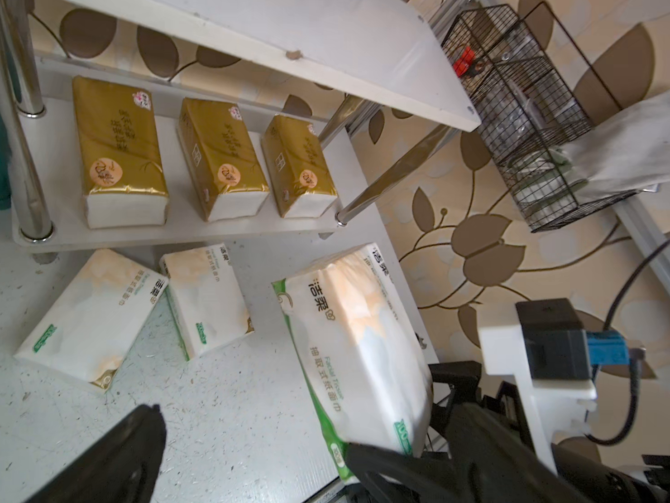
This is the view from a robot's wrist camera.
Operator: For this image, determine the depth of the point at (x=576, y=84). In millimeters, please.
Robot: approximately 561 millimeters
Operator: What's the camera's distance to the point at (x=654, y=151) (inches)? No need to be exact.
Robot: approximately 18 inches
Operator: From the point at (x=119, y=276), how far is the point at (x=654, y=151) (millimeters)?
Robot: approximately 730 millimeters
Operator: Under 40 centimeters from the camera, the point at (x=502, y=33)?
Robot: nope
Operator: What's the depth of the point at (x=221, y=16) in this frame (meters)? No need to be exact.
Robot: approximately 0.18 meters
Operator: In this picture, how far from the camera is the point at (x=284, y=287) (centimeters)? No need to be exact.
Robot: approximately 21 centimeters
